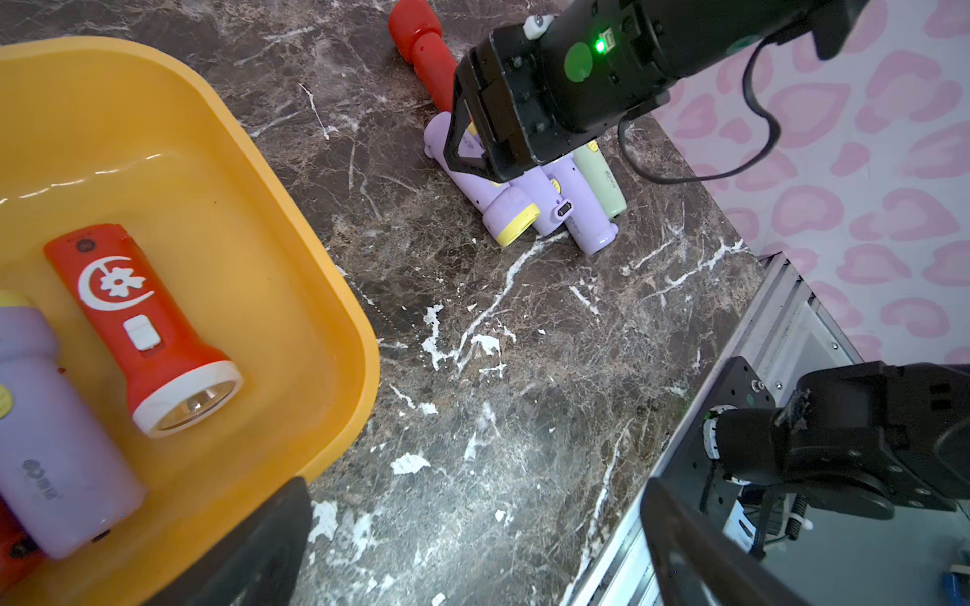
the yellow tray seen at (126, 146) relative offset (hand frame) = left 22 cm, up 7 cm and forward 18 cm
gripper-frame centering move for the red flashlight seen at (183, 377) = left 15 cm and down 2 cm
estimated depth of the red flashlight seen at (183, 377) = 17 cm
